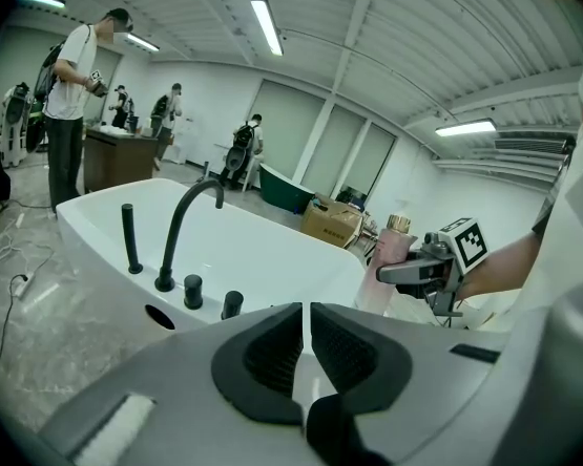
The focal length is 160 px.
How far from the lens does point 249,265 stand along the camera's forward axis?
622mm

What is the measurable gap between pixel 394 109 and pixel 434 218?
9.179 feet

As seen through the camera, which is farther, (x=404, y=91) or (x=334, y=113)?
(x=334, y=113)

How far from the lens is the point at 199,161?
3547 millimetres

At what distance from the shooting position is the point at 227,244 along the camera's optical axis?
2.175ft

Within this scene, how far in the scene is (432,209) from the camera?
3219mm

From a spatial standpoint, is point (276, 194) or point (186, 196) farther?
point (276, 194)

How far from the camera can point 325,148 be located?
342.2 cm

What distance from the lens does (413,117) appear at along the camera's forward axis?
2267 mm

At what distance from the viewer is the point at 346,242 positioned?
96.98 inches

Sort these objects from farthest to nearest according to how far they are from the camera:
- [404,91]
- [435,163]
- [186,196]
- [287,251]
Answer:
[435,163] → [404,91] → [287,251] → [186,196]

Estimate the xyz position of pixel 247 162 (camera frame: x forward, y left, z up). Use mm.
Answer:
(3122, 945, 1486)

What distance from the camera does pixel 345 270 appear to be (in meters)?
0.824

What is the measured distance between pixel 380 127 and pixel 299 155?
2.100 meters

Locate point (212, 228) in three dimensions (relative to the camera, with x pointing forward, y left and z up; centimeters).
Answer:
(70.7, 36.8, 2.0)

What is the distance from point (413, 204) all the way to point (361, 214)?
243.4cm

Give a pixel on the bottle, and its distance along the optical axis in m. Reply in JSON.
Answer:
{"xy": [382, 260], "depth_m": 0.230}

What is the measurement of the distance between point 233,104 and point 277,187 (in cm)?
236.4
